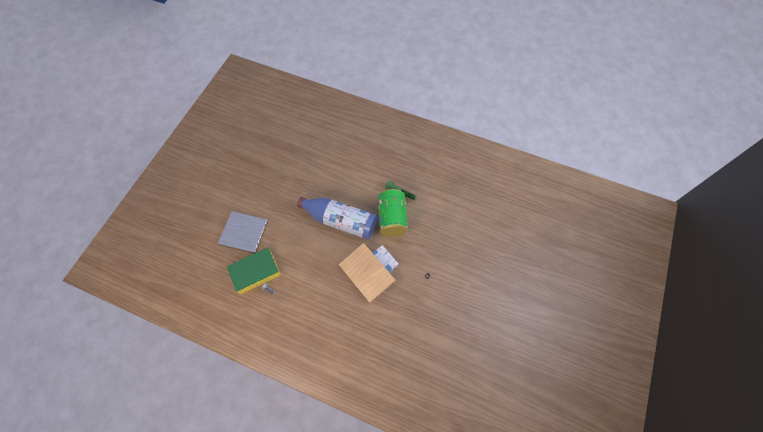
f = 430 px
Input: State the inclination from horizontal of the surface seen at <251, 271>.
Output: 0 degrees
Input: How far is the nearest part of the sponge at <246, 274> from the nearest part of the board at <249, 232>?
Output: 1 centimeter
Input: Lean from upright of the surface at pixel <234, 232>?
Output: 90 degrees
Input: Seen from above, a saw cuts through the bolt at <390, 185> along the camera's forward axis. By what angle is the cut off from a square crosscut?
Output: 29 degrees
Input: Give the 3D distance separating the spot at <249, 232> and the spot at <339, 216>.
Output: 25 centimeters
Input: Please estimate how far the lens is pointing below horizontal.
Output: 65 degrees
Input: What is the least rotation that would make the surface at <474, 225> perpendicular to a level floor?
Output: 90 degrees
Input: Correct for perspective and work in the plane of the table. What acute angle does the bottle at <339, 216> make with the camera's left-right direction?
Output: 21 degrees
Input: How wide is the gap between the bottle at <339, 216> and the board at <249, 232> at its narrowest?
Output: 9 centimeters
